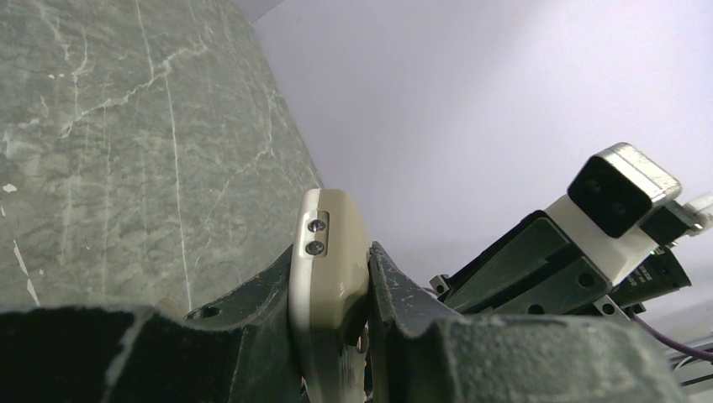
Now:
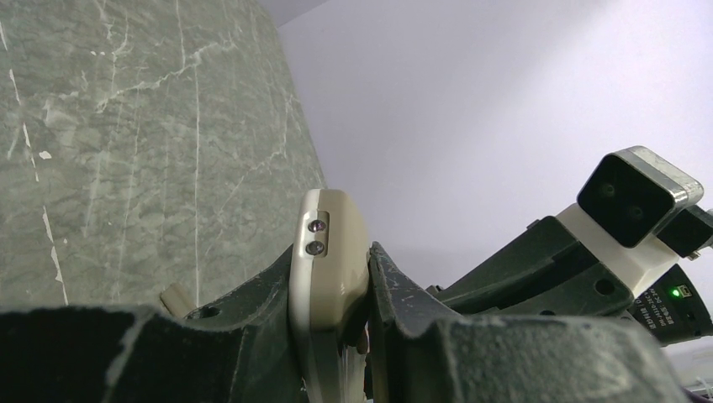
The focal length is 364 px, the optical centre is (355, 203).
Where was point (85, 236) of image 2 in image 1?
[62, 264]
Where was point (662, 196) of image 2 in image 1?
moved
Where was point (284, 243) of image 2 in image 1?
[279, 242]
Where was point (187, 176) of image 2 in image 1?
[168, 189]
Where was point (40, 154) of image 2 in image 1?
[5, 188]
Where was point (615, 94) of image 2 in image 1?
[603, 50]
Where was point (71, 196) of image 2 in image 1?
[43, 225]
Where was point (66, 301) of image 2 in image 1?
hidden
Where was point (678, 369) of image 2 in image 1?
[693, 323]
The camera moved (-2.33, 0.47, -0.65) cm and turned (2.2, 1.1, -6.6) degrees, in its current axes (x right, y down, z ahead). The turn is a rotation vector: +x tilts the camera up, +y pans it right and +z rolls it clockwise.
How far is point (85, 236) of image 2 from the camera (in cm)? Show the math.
Same point in image 1: (62, 264)
Lens distortion: small
Corrected for the turn = (62, 264) rotated by (-2.2, -1.1, 6.6) degrees = (43, 244)
Parallax in x = 43 − 85 = -42 px
Pixels from centre = 43 − 355 = -312 px
Depth = (focal length × move right − pixels from centre × move ahead) / parallax = (364 × (-2.33) − (-312) × (-0.65)) / (-42) = (-848.12 − 202.8) / (-42) = -1050.92 / (-42) = 25.0 cm
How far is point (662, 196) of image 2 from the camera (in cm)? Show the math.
Same point in image 1: it moved, so can't triangulate
Depth ≈ 17.0 cm
